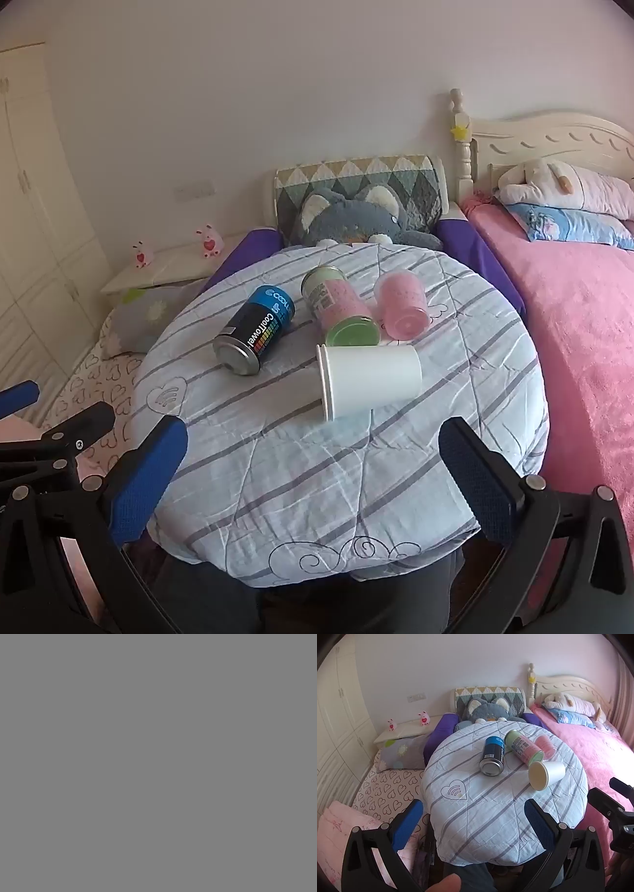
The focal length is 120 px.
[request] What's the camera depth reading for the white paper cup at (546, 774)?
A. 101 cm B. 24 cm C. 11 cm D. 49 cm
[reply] B.
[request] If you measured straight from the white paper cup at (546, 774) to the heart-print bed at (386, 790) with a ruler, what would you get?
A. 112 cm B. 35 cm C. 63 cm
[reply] A.
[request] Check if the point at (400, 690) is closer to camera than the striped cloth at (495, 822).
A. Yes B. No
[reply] B.
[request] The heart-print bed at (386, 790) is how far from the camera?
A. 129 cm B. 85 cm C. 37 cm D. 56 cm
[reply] B.
